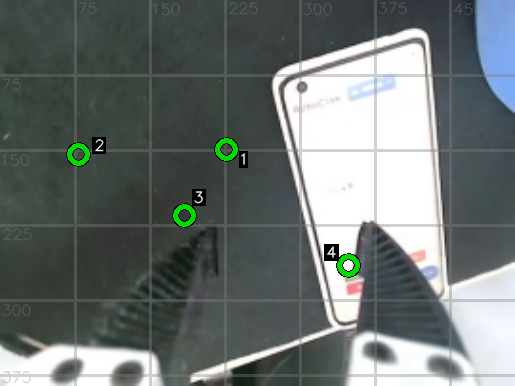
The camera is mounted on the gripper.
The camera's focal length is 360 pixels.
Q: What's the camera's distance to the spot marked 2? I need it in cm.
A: 17.7 cm
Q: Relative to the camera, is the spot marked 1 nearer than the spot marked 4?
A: yes
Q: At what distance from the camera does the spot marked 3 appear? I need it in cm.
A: 19.3 cm
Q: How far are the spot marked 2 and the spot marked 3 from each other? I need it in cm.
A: 5.9 cm
